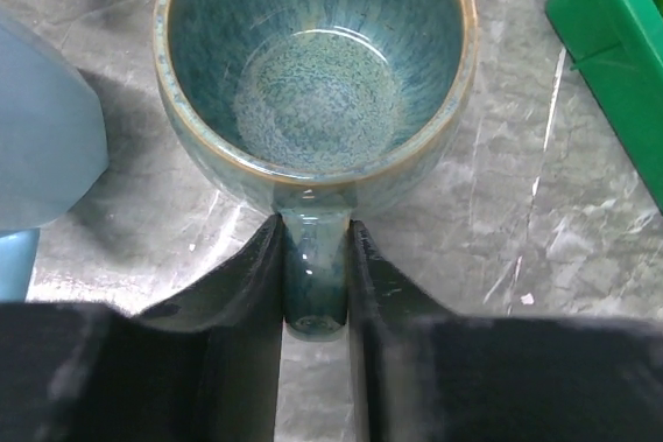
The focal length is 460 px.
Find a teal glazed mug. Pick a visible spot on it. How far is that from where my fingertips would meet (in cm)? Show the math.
Where the fingertips would meet: pixel (320, 230), depth ≈ 14.9 cm
Teal glazed mug: pixel (318, 68), depth ≈ 18.5 cm
Forward = object depth − fingertip depth = 18.5 − 14.9 = 3.6 cm
Right of the fingertips ≈ -0.2 cm
Down from the fingertips ≈ -6.1 cm
Total distance = √(forward² + right² + down²) = √(3.6² + (-0.2)² + (-6.1)²) = 7.1 cm
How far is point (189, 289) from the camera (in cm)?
9.0
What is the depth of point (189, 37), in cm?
14.9
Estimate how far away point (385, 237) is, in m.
0.218
